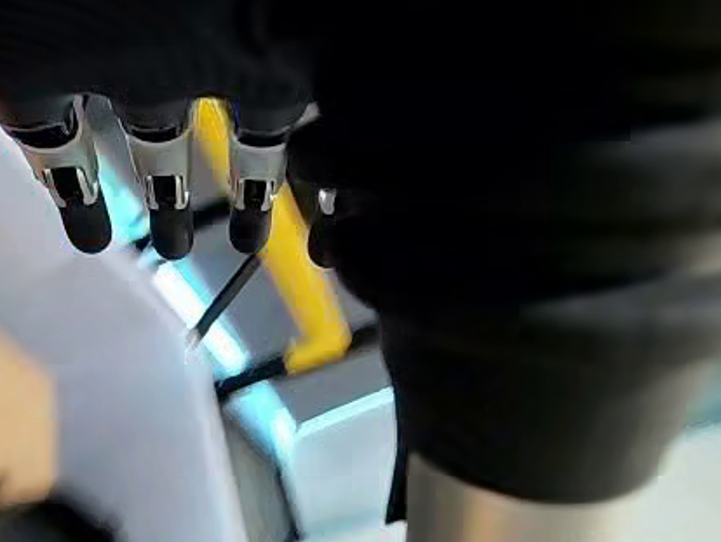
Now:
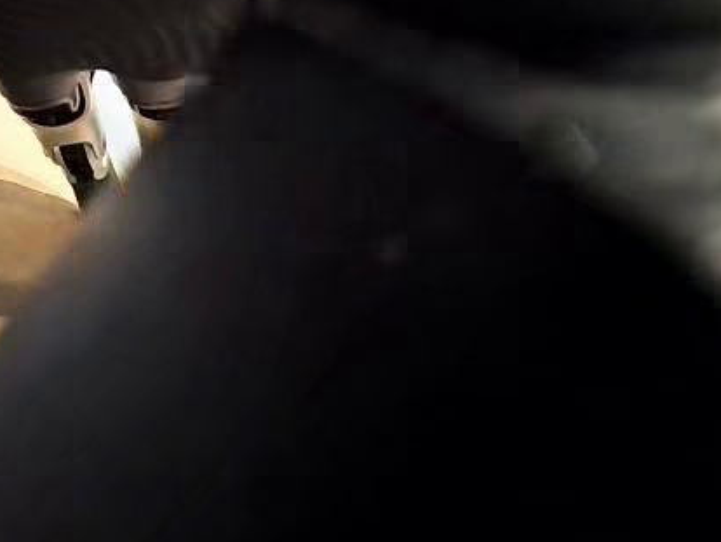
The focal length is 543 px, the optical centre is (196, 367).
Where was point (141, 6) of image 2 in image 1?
on the gripper
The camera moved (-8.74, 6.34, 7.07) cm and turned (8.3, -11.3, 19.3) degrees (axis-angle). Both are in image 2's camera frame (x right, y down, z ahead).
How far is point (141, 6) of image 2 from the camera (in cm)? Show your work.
In image 1: it moves with the camera, so can't triangulate
Depth ≈ 6.1 cm
